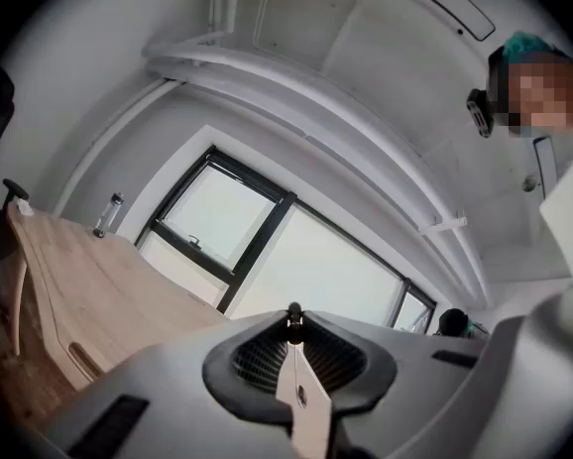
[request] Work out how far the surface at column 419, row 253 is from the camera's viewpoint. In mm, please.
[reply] Maybe 1248 mm.
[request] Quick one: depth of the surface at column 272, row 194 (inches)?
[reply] Its depth is about 53.3 in.
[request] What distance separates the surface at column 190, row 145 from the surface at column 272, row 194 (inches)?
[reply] Straight line: 32.8 in.
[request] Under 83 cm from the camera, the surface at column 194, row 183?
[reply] no
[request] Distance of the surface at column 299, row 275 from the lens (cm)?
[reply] Roughly 130.6 cm.
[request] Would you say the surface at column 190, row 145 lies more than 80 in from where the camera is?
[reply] no
